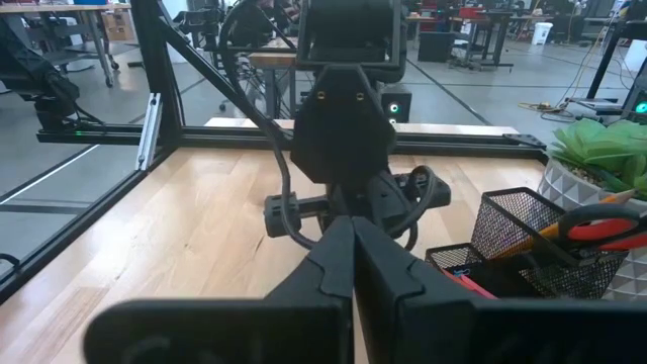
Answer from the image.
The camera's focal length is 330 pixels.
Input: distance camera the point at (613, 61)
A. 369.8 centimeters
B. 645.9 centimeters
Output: A. 369.8 centimeters
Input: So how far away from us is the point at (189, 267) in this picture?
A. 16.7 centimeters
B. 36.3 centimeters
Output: B. 36.3 centimeters
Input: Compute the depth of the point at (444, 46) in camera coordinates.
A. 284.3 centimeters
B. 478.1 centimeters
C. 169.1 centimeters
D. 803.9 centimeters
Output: B. 478.1 centimeters
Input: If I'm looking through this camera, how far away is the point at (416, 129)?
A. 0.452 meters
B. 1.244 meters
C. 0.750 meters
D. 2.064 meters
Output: C. 0.750 meters
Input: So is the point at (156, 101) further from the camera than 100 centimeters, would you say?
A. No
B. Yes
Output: A. No
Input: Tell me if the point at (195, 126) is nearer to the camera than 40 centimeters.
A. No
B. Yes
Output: A. No
